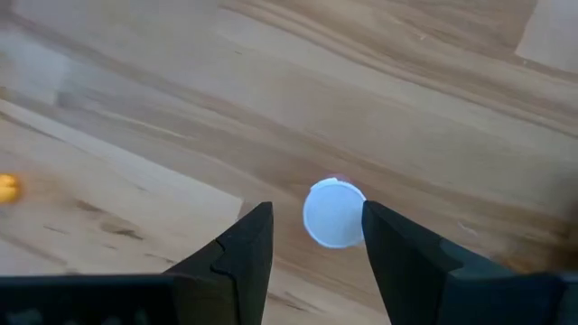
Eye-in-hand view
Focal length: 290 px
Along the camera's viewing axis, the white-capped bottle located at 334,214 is 12.2 cm out.
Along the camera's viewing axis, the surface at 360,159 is 17.8 cm out.
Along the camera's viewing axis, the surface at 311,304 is 18.7 cm out.
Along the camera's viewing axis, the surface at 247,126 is 18.2 cm out.
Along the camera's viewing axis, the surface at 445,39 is 16.9 cm out.
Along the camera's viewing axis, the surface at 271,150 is 18.2 cm out.
